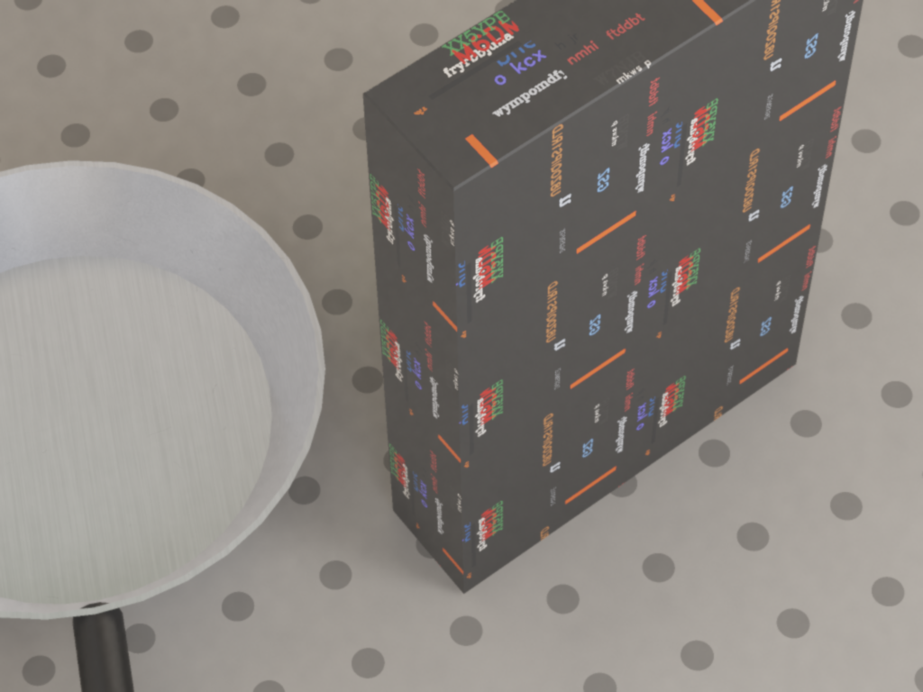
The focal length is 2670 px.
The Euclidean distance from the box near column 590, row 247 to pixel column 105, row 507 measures 30.6cm.
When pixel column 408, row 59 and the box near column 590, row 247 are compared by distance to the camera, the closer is the box near column 590, row 247.
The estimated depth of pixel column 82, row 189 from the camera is 127.2cm.
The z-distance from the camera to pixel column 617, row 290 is 107.0cm.
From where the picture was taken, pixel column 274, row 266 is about 124.2cm away.
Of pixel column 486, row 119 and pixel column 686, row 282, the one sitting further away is pixel column 686, row 282.
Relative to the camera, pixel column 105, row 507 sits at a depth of 121.7cm.
